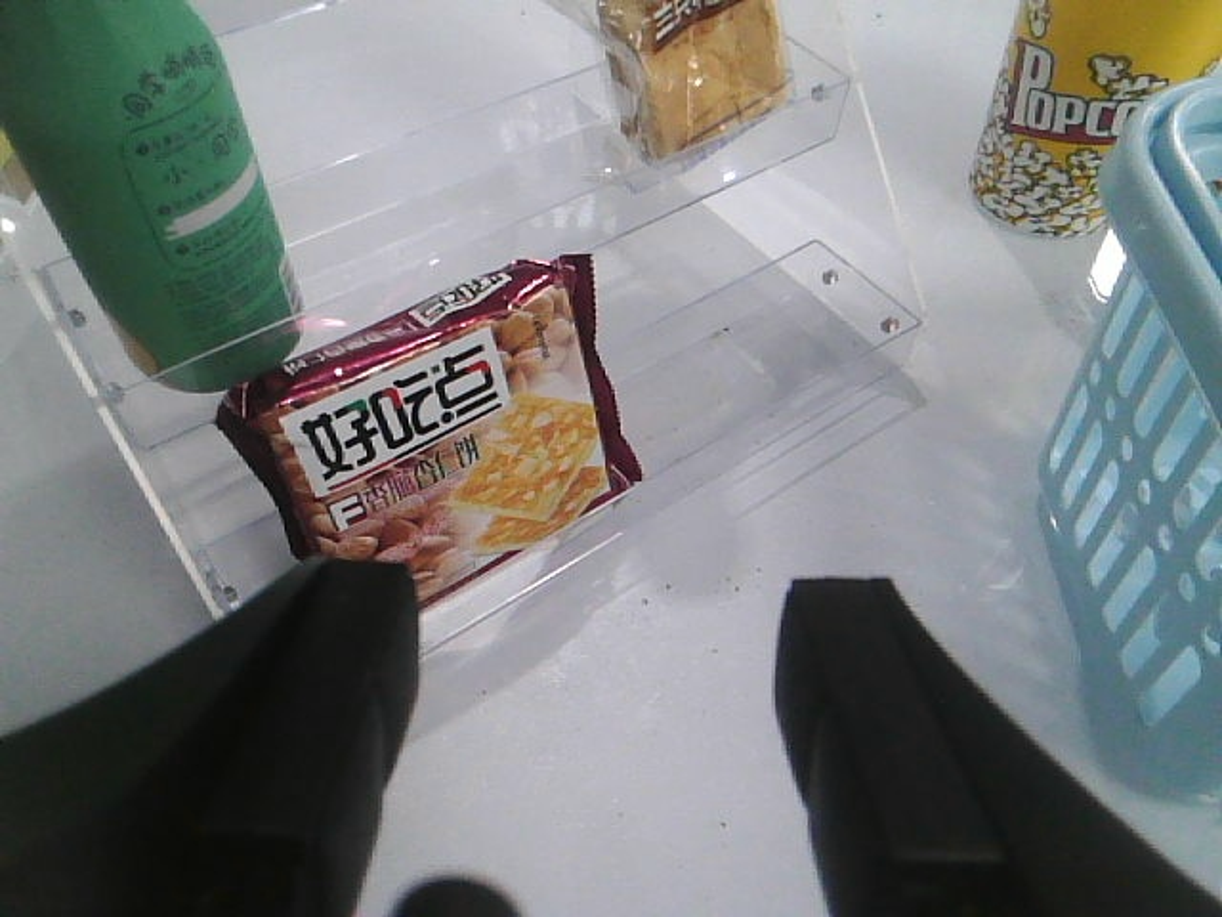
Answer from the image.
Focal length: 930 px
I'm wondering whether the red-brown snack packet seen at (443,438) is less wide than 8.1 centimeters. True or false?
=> False
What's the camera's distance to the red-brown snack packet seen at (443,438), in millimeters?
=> 347 millimeters
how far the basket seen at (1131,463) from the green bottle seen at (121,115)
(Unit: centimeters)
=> 35.2 centimeters
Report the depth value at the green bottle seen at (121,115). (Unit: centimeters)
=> 26.3 centimeters
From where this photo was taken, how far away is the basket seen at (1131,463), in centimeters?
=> 34.6 centimeters
